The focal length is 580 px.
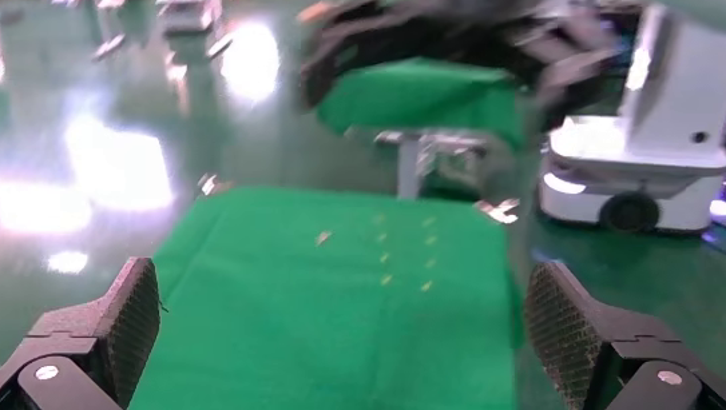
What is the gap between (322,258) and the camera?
93.8cm

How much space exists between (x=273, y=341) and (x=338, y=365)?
3.79 inches

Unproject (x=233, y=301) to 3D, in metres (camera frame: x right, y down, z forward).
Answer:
(-0.190, 0.141, 0.829)

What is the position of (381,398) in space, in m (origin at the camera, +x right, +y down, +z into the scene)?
(0.022, 0.235, 0.693)

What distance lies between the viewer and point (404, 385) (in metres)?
0.714

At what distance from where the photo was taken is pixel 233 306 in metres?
0.818

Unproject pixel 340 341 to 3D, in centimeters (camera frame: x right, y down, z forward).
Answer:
(-3.2, 18.4, 77.4)

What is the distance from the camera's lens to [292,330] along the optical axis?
31.02 inches

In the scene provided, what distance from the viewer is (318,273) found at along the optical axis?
0.904 metres

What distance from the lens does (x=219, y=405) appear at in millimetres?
667

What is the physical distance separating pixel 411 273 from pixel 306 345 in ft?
0.757

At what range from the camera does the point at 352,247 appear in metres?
0.969

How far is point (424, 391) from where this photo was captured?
705 mm

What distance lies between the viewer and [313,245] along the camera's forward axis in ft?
3.170

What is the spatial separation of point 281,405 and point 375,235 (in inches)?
15.64
